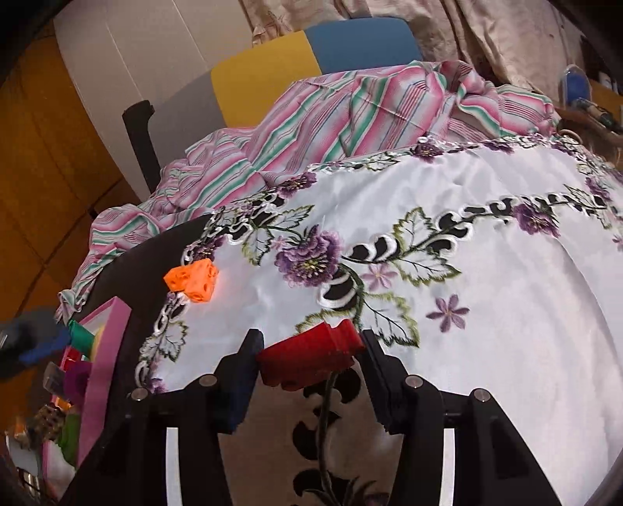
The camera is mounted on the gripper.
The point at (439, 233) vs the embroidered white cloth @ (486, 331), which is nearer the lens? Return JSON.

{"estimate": "embroidered white cloth @ (486, 331)"}

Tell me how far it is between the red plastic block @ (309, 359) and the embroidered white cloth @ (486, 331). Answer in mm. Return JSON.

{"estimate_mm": 112}

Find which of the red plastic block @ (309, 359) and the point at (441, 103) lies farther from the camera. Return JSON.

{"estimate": "point at (441, 103)"}

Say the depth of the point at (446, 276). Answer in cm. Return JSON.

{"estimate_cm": 15.3}

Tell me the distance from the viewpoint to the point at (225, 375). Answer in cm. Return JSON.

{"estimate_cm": 8.2}

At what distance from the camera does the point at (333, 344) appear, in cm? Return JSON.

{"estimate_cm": 9.8}

